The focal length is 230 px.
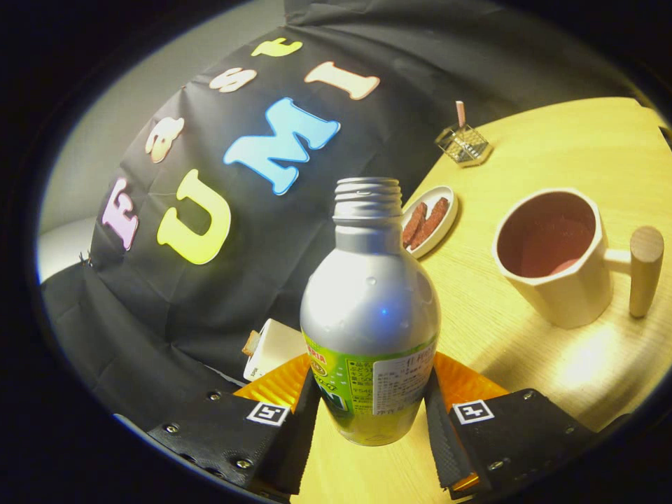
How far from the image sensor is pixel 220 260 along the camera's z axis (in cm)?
72.6

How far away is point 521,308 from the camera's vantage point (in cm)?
19.7

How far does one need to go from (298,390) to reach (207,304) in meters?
0.807

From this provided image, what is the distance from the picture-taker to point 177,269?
28.05 inches

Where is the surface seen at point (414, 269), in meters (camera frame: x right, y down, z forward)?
(0.031, 0.008, 0.086)

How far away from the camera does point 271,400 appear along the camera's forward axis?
81mm

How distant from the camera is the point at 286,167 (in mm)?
712

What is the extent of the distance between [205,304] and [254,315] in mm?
201

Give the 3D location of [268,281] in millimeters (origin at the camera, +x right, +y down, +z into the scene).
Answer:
(-231, 109, 750)

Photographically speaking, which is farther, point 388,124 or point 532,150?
point 388,124

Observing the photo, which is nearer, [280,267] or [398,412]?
[398,412]

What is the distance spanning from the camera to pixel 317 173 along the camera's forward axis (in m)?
0.723

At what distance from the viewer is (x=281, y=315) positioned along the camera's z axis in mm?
770

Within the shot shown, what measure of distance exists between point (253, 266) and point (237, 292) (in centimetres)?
12.3

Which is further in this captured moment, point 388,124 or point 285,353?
point 388,124

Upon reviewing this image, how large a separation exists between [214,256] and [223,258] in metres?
0.037

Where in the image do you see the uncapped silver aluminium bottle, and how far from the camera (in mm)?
(370,315), 76 mm

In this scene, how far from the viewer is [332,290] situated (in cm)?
8.4
